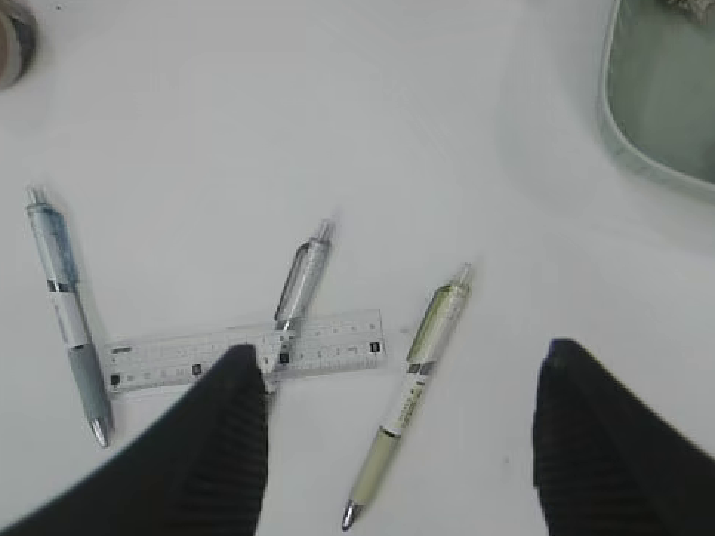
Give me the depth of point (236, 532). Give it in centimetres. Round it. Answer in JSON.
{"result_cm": 10}
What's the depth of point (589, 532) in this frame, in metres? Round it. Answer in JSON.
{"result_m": 0.09}
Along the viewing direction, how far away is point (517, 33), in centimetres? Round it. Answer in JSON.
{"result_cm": 38}
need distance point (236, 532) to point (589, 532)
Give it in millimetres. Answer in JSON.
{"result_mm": 47}
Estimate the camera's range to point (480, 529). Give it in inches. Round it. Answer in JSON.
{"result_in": 15}
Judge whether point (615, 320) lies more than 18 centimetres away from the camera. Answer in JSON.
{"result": true}
